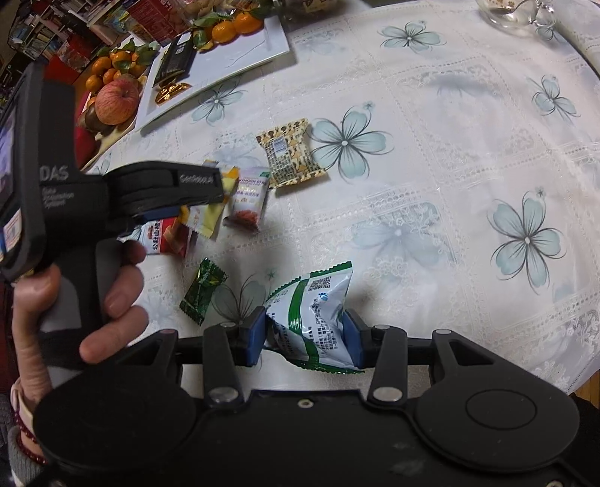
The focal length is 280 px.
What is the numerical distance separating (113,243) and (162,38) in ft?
1.682

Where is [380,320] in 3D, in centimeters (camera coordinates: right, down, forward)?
(5.6, 5.7, 20.5)

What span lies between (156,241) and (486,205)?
1.066 feet

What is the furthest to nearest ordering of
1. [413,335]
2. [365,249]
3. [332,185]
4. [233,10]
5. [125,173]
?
[233,10]
[332,185]
[365,249]
[413,335]
[125,173]

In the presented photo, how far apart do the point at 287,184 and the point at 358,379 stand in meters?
0.172

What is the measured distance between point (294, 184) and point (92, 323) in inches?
7.83

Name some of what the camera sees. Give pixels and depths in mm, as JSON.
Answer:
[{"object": "small green candy", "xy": [203, 290], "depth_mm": 242}]

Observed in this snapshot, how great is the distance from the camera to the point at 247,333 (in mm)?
103

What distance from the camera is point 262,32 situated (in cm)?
32.8

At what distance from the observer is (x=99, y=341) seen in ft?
0.342

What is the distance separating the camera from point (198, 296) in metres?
0.241

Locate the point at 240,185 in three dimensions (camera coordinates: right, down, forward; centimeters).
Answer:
(-6.5, -5.8, 26.1)

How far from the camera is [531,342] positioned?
16.1 cm

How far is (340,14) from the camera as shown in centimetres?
29.8

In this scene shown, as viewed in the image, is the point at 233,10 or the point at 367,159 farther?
the point at 233,10

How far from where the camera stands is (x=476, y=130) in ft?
0.695

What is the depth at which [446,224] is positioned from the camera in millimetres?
205

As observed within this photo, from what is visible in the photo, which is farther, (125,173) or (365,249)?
(365,249)
